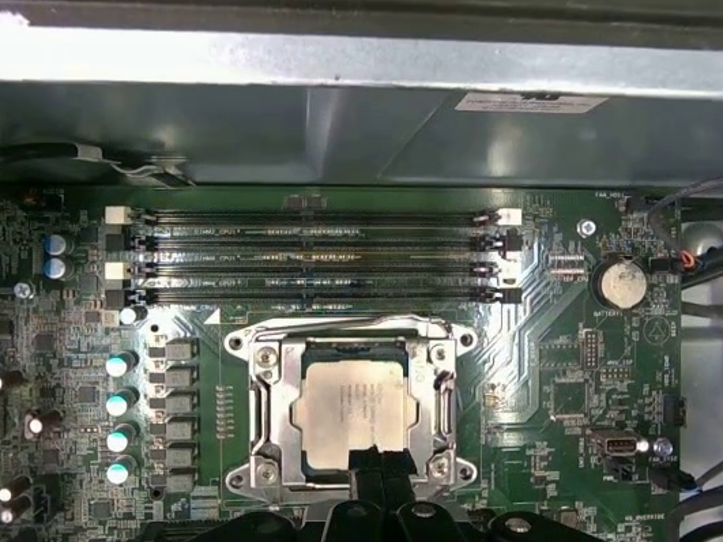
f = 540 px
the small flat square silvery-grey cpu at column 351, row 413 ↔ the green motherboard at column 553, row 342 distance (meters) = 0.091
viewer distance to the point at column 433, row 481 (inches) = 8.7
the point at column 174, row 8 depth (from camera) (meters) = 0.068
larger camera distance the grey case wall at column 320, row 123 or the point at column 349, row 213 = point at column 349, row 213
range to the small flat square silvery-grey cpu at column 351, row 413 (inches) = 8.5
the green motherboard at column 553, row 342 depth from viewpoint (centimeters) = 23.2
